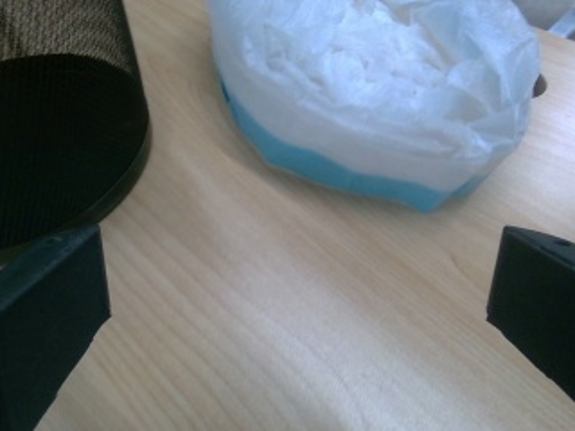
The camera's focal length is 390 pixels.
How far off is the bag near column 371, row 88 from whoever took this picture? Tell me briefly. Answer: Somewhere near 10.6 in.
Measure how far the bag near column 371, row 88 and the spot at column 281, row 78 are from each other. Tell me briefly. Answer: ~3.1 in
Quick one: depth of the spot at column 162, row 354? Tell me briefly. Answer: Looks like 7.7 in.
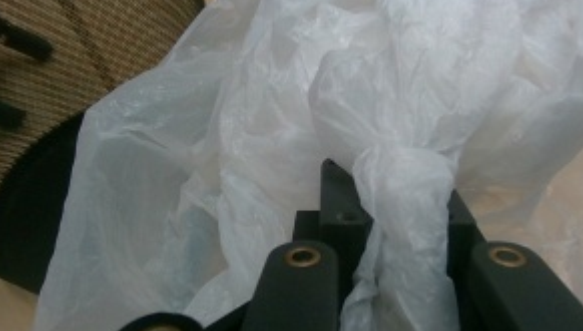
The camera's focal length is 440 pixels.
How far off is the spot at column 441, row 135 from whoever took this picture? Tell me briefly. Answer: Somewhere near 3.8 in.
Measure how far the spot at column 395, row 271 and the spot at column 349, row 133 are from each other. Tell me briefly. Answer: ~1.4 in
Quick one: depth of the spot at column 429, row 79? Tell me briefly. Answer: Looks like 4.0 in.
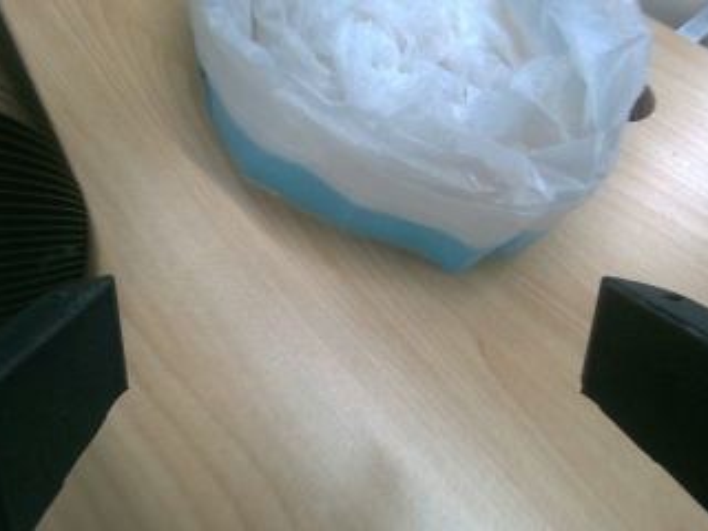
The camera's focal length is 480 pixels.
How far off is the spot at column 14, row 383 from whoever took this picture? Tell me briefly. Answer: Somewhere near 2.2 in.
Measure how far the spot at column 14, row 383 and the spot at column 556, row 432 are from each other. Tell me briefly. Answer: ~7.2 in
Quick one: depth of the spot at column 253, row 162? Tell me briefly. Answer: Looks like 8.5 in.
